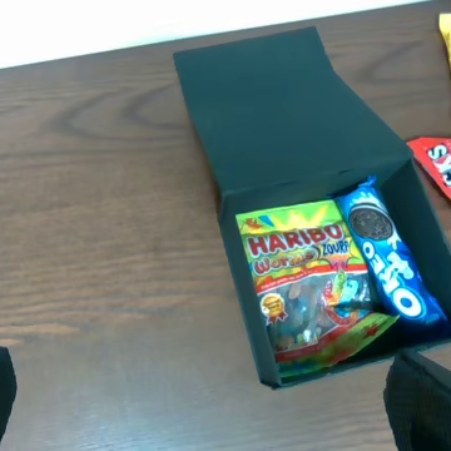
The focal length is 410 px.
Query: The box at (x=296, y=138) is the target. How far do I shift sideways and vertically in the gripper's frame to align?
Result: Right: 106 millimetres / down: 37 millimetres.
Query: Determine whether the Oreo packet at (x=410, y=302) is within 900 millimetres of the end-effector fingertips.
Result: Yes.
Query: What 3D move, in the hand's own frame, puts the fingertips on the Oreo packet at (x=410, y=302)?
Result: Right: 212 millimetres / down: 174 millimetres / forward: 258 millimetres.
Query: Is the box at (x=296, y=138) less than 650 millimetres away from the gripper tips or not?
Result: Yes.
